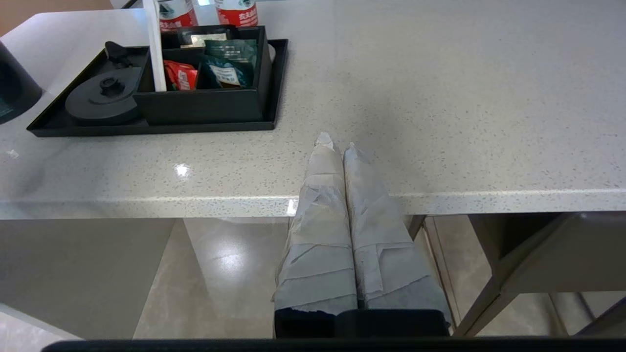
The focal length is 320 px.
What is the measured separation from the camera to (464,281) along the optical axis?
3.662 feet

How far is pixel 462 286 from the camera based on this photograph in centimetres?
110.4

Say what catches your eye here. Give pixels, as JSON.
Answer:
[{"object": "tray", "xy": [147, 128]}]

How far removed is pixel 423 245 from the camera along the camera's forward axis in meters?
1.216

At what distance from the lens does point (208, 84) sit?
456 mm

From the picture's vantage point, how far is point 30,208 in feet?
1.237

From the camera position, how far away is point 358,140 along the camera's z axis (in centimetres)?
40.9
